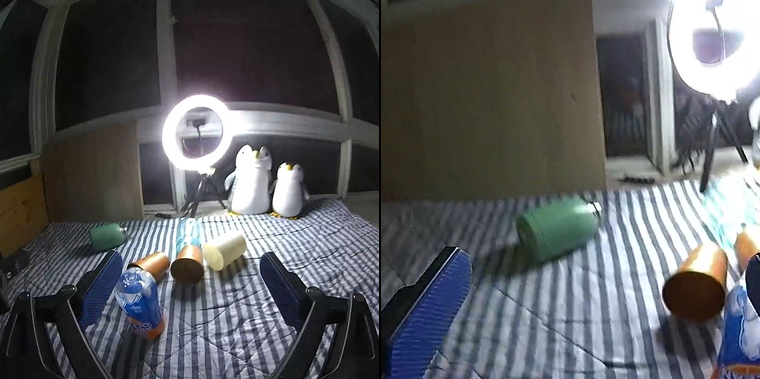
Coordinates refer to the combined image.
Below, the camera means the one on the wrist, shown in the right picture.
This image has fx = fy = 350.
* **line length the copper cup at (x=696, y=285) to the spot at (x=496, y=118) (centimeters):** 52
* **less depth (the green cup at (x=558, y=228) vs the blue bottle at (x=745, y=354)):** blue bottle
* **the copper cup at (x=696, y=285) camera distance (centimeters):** 39
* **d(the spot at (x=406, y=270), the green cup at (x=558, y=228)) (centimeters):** 27
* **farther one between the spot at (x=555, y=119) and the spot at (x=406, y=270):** spot at (x=555, y=119)
